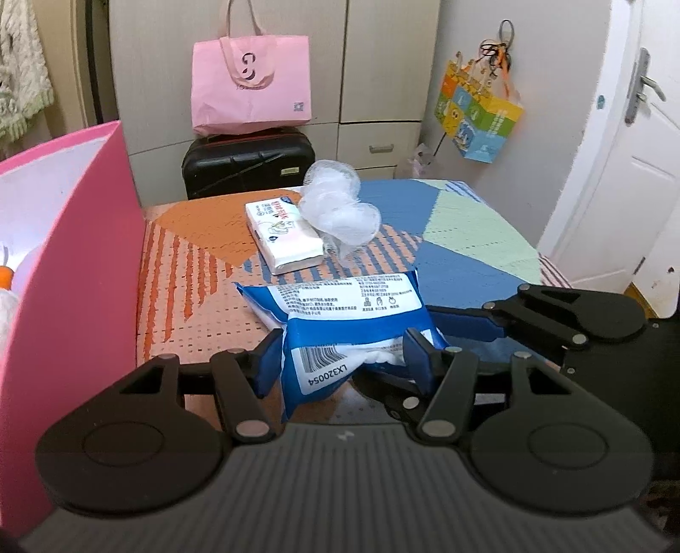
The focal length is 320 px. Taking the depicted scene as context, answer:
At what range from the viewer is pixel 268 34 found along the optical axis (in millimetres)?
713

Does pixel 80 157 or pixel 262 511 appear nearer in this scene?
pixel 262 511

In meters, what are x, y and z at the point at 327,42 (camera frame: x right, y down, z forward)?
(-0.048, -0.667, 0.795)

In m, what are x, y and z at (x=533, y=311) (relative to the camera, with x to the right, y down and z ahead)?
(0.109, 0.028, 0.156)

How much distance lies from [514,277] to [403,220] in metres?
0.122

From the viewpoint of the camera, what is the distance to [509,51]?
25.07 inches

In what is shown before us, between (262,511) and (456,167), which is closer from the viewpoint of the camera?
(262,511)

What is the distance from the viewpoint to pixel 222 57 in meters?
0.654

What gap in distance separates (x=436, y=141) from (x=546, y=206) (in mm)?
543

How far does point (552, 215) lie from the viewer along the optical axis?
659mm

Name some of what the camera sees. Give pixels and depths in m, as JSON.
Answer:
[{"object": "desk", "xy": [467, 221], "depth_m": 0.322}, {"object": "blue wipes pack", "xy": [340, 314], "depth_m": 0.162}]

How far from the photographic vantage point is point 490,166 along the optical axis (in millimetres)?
836

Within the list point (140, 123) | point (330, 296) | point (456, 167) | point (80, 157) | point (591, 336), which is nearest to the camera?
point (591, 336)

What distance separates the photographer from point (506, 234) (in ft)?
1.030

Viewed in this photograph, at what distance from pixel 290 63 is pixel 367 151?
485mm

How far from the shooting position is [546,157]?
0.632 metres

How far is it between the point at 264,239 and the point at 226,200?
0.109 metres

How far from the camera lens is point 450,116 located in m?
0.817
